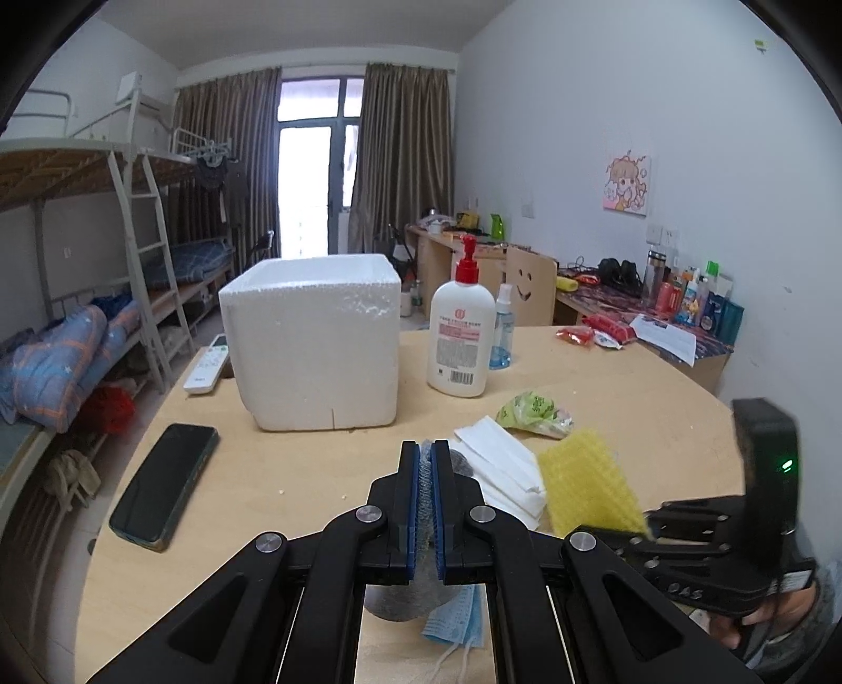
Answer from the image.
Side to side, the width of the lotion bottle is about 8 cm.
In this image, the depth of the white foam box is roughly 29 cm.
For the white remote versus the black phone, closer to the camera is the black phone.
From the lens, the sock is about 10 cm away.
As far as I can tell, the lotion bottle is 38 cm from the camera.
